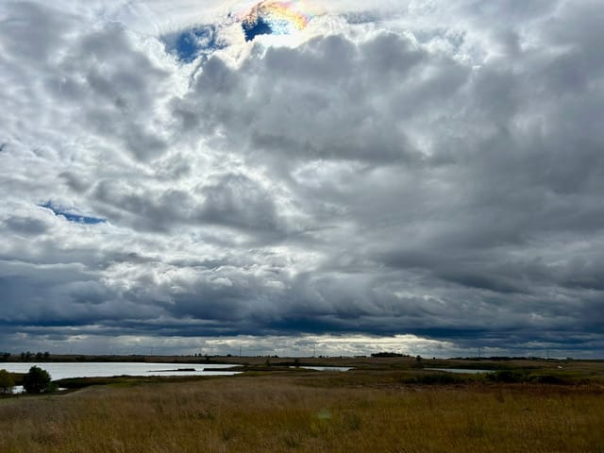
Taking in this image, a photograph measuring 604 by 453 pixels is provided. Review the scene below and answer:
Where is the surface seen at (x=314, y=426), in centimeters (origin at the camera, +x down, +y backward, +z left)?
(699, -1725, -45)

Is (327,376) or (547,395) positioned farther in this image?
(327,376)

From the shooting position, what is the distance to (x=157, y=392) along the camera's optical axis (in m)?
39.3

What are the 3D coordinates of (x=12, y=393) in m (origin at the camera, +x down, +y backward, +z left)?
(25.34, -74.94, 44.01)

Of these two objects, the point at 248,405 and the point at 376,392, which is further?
the point at 376,392

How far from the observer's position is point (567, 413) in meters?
19.2

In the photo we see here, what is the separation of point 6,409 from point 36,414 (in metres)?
7.51

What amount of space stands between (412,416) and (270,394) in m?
14.8

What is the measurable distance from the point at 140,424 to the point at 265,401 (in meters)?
9.03

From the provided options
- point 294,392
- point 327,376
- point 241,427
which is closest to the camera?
point 241,427

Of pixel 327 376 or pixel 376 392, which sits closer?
pixel 376 392

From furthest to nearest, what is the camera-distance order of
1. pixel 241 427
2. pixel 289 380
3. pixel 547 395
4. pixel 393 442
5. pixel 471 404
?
pixel 289 380 > pixel 547 395 > pixel 471 404 > pixel 241 427 > pixel 393 442

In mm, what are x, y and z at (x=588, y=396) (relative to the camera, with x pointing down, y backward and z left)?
(9592, -27734, -16128)

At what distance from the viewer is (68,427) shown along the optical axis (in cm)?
1861

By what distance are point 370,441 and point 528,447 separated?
4137 millimetres

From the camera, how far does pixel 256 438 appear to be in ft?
51.5

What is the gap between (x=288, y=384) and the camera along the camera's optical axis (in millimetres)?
49188

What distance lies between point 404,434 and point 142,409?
16025 millimetres

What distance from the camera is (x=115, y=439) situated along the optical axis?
14961mm

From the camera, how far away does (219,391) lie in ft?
122

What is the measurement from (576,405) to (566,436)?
1041 cm

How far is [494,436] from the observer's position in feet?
47.3

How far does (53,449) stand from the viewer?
46.3 feet
